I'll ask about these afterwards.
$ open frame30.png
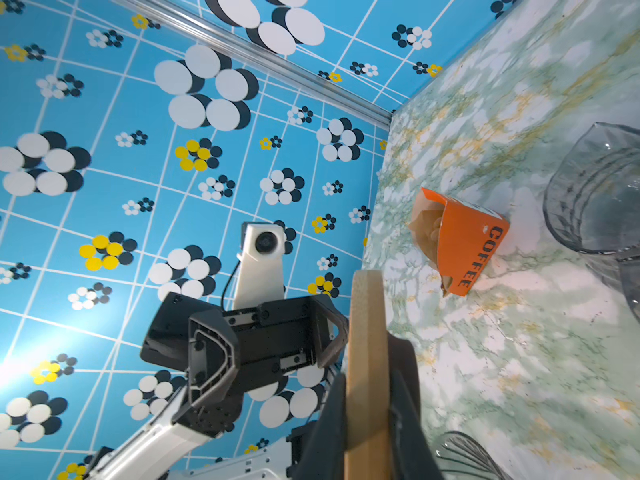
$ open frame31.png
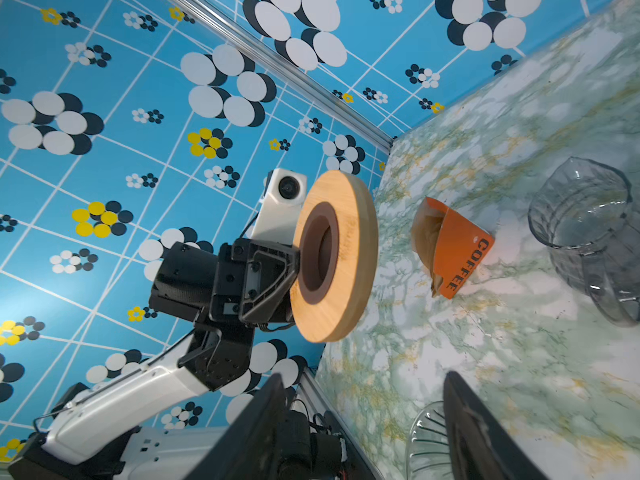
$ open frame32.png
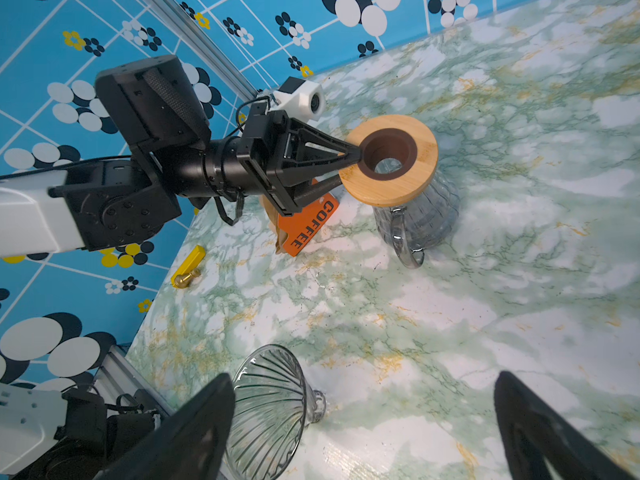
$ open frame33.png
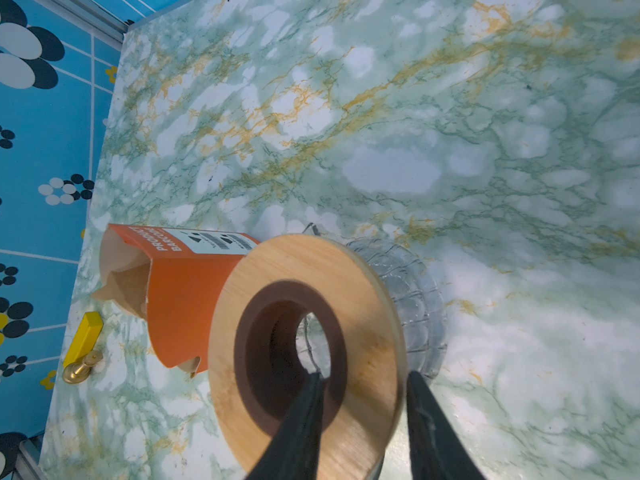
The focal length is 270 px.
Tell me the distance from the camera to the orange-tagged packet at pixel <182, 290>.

199 millimeters.

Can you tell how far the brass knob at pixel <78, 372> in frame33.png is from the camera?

445 millimeters.

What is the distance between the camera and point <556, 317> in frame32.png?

212 millimeters.

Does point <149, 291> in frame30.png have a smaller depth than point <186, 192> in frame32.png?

Nope.

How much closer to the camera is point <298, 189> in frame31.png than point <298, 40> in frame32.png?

373 millimeters.

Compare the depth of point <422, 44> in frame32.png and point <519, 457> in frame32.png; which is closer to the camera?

Point <519, 457> in frame32.png.

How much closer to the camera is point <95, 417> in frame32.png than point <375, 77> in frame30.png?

278 millimeters.

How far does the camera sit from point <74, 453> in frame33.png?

459 millimeters.

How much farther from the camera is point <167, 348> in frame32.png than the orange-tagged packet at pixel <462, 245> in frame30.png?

285 millimeters.

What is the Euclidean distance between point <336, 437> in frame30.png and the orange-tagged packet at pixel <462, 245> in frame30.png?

285 millimeters.

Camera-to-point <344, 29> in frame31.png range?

611 millimeters.

